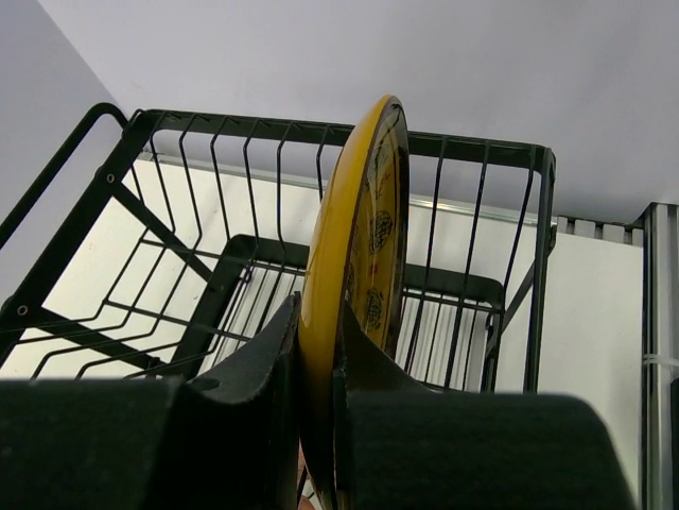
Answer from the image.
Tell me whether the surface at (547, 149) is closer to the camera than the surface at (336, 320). No.
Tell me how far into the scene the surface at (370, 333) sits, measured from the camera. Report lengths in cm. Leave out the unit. 21.4
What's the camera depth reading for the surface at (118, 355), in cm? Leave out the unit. 31.0
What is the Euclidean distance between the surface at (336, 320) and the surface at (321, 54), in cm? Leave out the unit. 40.2
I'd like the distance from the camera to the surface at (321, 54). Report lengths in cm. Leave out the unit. 42.7
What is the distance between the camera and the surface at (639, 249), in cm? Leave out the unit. 43.7
